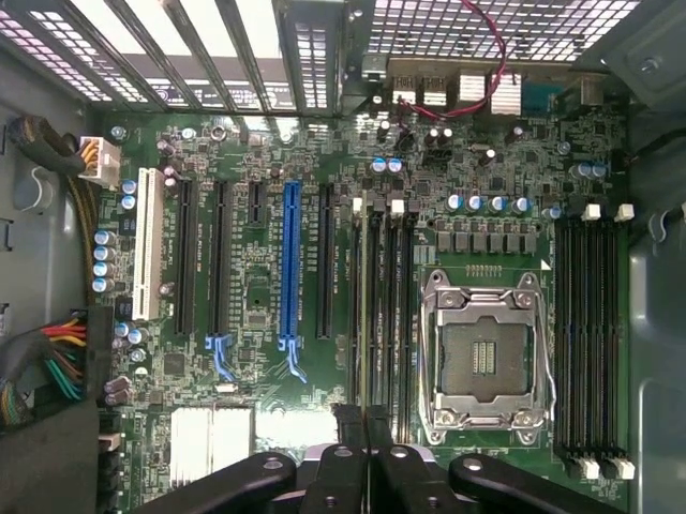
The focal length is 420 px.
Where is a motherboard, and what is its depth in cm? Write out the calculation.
Position in the image: (317, 265)
Edge pixels: (115, 310), (626, 307)
Span in pixels = √((626 − 115)² + (310 − 307)²) = 511 px
True span ≈ 30.7 cm
Distance from the camera = focal length × true span / span in pixels = 420 × 30.7 / 511 = 25.2 cm
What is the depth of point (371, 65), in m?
0.229
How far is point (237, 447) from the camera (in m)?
0.239
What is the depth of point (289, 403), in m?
0.248
